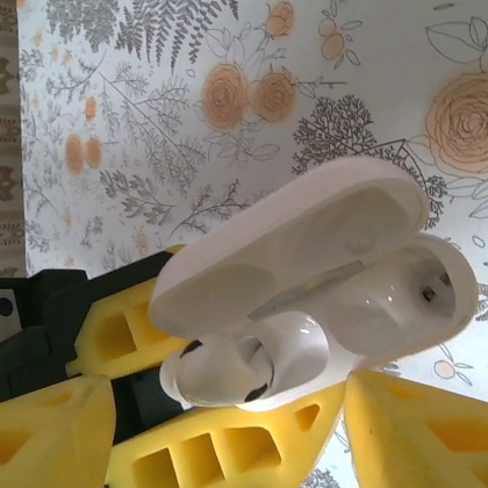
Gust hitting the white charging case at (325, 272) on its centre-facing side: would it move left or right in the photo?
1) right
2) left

1

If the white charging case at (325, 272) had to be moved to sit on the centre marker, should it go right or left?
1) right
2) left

2

